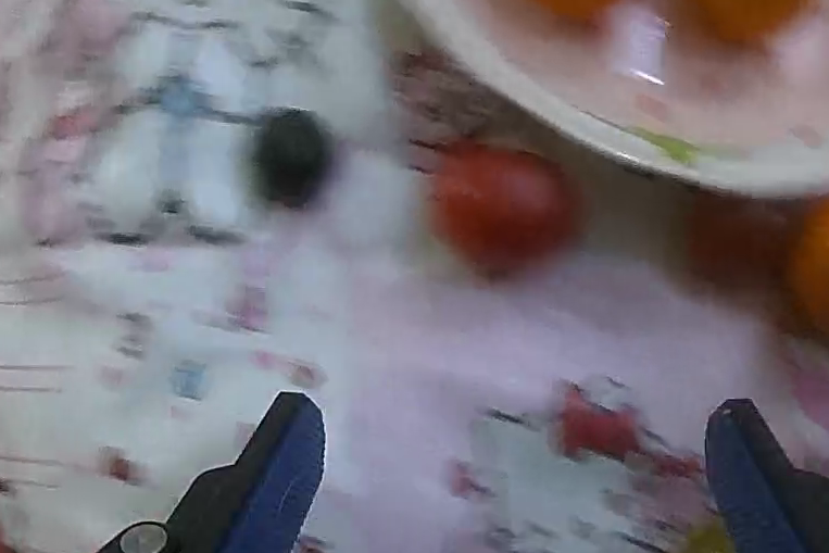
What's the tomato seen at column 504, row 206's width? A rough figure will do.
roughly 4 centimetres
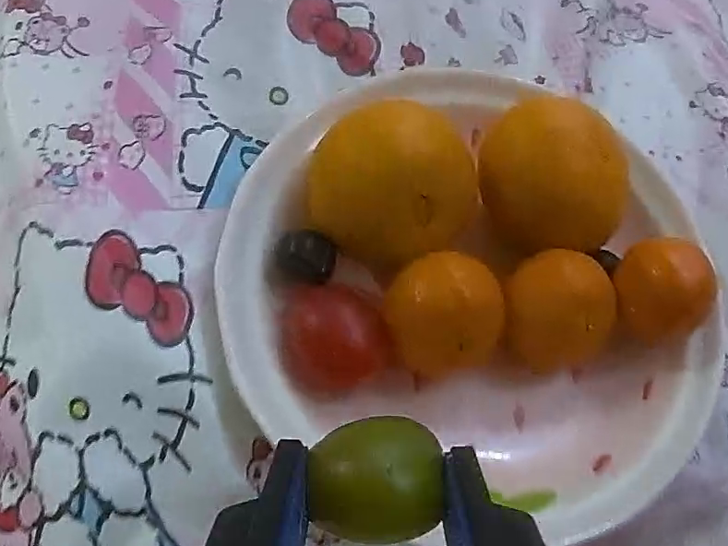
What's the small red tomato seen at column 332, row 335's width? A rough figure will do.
roughly 4 centimetres
